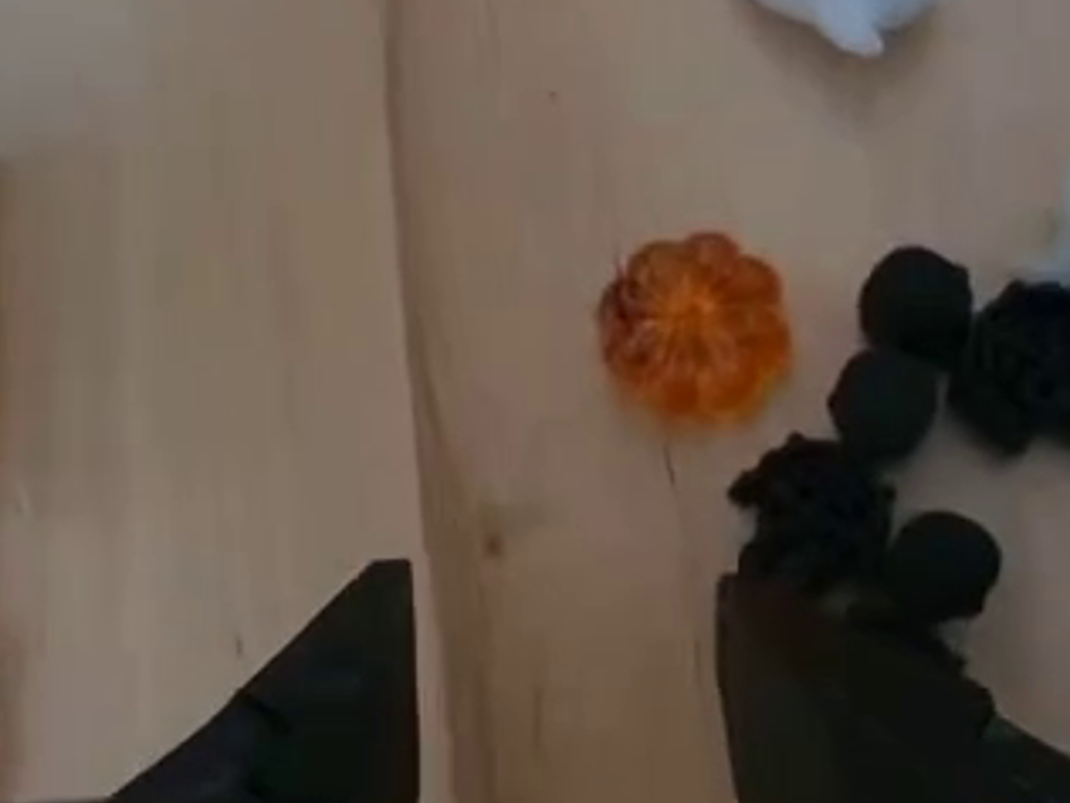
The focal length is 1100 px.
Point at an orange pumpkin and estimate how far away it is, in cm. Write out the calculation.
Location: (692, 310)
Opposite edges: (676, 241), (712, 420)
Size in pixels = sqrt((712 - 676)**2 + (420 - 241)**2) = 183 px
Physical size ~ 2.2 cm
Depth = focal length * physical size / size in pixels = 1100 * 2.2 / 183 = 13.2 cm
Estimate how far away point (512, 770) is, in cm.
13.7
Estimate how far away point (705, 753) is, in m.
0.130
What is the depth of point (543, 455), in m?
0.144
